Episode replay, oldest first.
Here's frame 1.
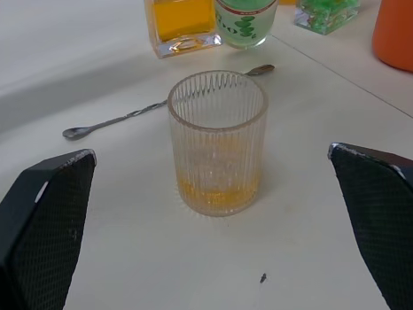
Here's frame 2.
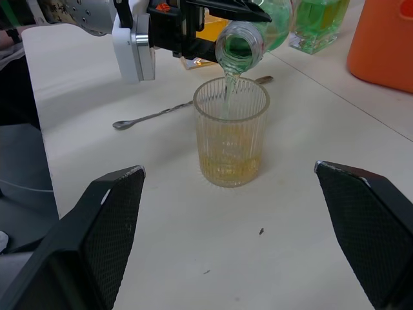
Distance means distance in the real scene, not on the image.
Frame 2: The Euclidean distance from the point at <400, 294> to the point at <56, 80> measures 49.1 centimeters.
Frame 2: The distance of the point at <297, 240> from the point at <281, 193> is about 5.1 centimeters.
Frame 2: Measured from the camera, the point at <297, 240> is 22.8 centimeters away.
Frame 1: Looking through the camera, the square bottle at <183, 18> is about 42.0 centimeters away.
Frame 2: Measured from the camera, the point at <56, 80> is 42.0 centimeters away.
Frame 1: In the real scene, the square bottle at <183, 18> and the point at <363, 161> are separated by 37.7 centimeters, point to point.
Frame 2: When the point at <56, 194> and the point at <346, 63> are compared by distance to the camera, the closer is the point at <56, 194>.
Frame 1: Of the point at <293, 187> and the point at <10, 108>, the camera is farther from the point at <10, 108>.
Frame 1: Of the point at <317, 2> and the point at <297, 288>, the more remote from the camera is the point at <317, 2>.
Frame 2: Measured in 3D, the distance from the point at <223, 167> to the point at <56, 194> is 18.2 centimeters.
